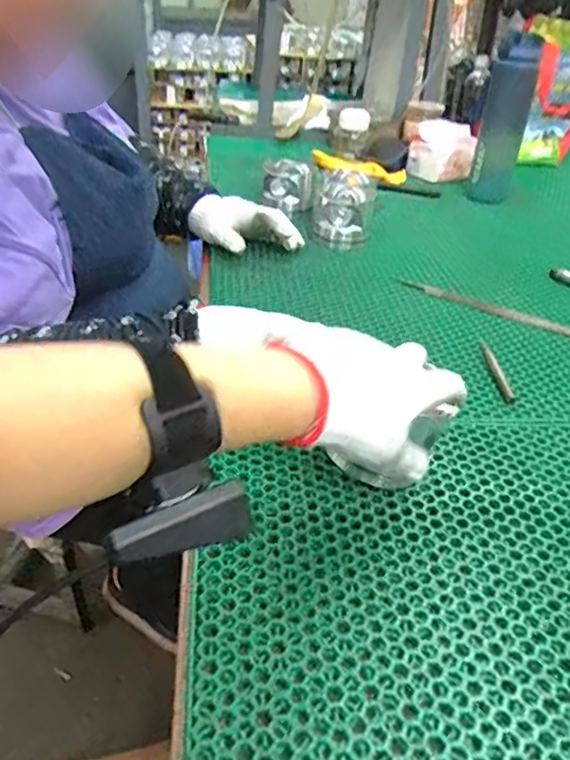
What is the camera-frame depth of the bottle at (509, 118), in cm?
106.9
